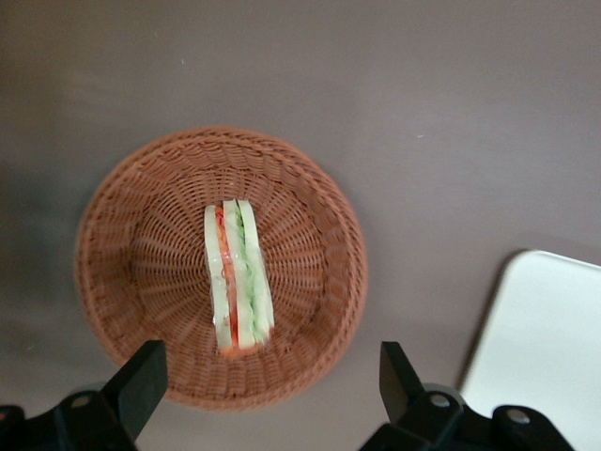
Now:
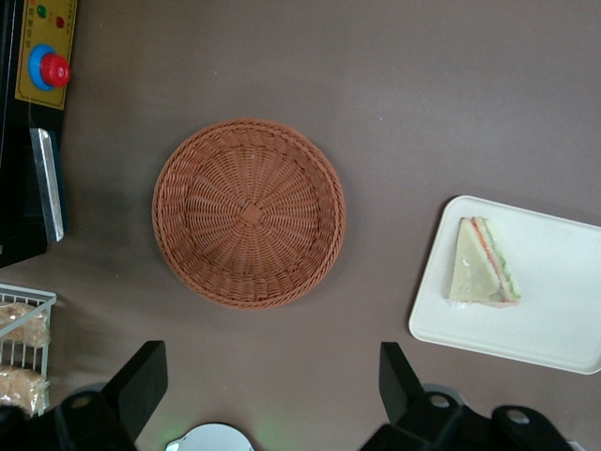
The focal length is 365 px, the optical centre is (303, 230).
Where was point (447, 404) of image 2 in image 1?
on the gripper
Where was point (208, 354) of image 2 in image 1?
out of view
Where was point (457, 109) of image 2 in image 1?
[529, 126]
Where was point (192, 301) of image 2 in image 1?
hidden
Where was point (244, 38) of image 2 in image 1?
[225, 14]
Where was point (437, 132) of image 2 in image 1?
[498, 157]
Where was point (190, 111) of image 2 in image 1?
[143, 115]
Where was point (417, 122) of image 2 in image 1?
[471, 143]
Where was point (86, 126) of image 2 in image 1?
out of view
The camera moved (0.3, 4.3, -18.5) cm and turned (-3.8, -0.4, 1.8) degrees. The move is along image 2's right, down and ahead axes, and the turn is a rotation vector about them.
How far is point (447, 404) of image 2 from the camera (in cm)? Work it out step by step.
In image 1: it moves with the camera, so can't triangulate
Depth by eye ~ 10.2 cm
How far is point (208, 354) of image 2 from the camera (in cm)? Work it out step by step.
In image 1: out of view, so can't triangulate
Depth by eye ~ 65.6 cm
